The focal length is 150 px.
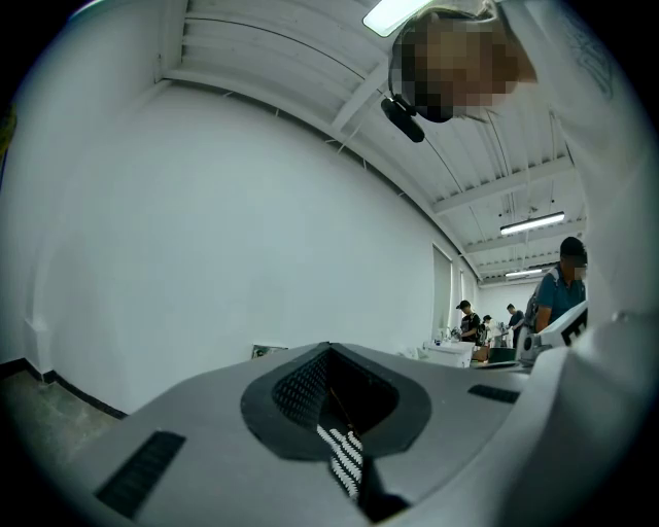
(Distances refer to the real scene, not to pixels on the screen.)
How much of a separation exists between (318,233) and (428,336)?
6.659ft

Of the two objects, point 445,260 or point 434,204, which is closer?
point 434,204

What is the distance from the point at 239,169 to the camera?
35.69 inches

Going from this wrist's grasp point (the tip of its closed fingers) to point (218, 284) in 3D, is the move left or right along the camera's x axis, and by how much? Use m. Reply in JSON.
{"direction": "left", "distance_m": 0.620}

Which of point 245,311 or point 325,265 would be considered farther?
point 325,265

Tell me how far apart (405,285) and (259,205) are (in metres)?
1.633

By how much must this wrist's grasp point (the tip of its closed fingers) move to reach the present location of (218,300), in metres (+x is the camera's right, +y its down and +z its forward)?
(-0.615, 0.141, 0.642)

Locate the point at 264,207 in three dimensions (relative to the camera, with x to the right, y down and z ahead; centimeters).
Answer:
(-43.0, -39.2, 97.1)

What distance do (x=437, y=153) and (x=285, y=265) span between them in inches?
80.58

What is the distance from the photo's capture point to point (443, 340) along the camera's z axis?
1888 mm

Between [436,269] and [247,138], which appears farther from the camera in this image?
[436,269]

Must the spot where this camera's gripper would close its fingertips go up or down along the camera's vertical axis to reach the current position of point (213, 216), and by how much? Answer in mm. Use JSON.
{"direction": "up", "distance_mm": 348}

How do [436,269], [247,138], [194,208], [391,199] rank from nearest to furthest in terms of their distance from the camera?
[194,208] → [247,138] → [391,199] → [436,269]

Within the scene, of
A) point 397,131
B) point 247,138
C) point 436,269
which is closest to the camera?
point 247,138

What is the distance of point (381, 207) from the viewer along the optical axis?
1.657m

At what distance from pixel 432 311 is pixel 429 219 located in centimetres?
155.6

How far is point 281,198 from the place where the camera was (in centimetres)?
105.0

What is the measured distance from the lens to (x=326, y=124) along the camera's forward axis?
120.3 cm

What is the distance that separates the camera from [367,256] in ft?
4.581

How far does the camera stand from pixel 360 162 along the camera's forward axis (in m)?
1.631

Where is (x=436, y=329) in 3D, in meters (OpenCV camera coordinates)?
(1.653, 0.990, 1.996)

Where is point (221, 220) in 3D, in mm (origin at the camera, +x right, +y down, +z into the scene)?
(-642, -271, 818)

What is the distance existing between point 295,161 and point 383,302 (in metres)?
1.506

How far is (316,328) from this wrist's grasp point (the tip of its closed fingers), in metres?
1.003

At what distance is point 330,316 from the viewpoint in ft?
3.614

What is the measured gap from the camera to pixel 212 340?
0.693 m

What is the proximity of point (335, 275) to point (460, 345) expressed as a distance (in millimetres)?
2012
